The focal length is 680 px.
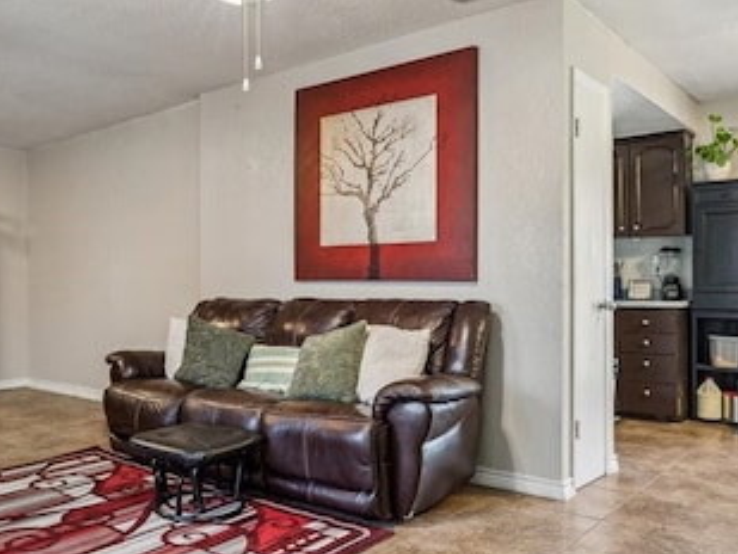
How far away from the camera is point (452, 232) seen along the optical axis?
3.94 m

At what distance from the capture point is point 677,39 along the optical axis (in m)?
4.49

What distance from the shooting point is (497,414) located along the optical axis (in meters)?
3.75

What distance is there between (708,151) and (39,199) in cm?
593

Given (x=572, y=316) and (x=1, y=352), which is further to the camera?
(x=1, y=352)

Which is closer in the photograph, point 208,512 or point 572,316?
point 208,512

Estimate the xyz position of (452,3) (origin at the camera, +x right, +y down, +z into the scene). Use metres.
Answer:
(0.38, -1.38, 3.69)

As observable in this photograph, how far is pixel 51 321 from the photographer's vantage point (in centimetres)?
647

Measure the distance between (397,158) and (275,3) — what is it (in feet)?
3.71

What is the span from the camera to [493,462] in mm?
3748

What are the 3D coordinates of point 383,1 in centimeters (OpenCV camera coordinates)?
(3, -137, 356)

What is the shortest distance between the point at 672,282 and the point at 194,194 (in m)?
3.89

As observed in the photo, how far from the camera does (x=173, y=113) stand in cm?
553

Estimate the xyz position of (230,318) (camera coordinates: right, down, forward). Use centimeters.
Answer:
(-95, 28, 445)

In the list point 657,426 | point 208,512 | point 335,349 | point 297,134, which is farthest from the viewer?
point 657,426

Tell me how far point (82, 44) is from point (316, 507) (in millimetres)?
2932

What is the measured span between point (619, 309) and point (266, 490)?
364cm

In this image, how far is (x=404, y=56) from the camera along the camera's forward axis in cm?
412

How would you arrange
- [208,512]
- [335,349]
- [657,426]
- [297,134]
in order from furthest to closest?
1. [657,426]
2. [297,134]
3. [335,349]
4. [208,512]

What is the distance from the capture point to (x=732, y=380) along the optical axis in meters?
5.79

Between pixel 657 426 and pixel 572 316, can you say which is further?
pixel 657 426

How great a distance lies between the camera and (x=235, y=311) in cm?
448

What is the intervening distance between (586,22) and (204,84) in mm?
2477
